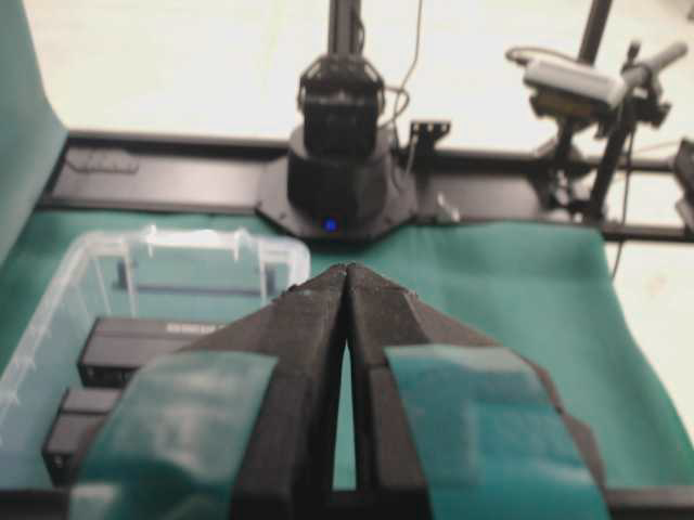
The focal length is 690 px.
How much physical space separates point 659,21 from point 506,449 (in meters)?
3.245

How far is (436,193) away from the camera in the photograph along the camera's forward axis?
90.8 cm

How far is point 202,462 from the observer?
0.255 feet

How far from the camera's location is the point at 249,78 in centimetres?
231.6

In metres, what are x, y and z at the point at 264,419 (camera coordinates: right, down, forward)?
(-0.009, 0.021, 0.088)

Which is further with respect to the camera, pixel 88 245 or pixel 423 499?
pixel 88 245

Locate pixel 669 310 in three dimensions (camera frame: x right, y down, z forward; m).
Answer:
(0.384, 0.064, 0.791)

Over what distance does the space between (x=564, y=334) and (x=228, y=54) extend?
1989 millimetres

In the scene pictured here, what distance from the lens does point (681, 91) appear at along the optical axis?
1896mm

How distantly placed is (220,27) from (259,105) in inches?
25.12

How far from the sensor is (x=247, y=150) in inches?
37.13

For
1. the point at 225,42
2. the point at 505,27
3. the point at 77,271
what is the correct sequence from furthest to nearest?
the point at 505,27 → the point at 225,42 → the point at 77,271

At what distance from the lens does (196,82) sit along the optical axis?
2.262m

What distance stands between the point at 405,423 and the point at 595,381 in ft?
2.142

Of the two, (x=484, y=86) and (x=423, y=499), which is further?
(x=484, y=86)

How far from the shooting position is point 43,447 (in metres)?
0.469

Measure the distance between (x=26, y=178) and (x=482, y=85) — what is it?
1.856m

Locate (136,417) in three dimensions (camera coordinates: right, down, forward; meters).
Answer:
(-0.024, 0.019, 0.081)

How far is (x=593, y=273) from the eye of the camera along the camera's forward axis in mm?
806

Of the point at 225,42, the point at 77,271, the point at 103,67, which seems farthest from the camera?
the point at 225,42

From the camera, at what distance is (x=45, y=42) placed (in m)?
2.433

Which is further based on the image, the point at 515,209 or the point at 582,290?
the point at 515,209

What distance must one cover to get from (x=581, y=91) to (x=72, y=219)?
0.583 m
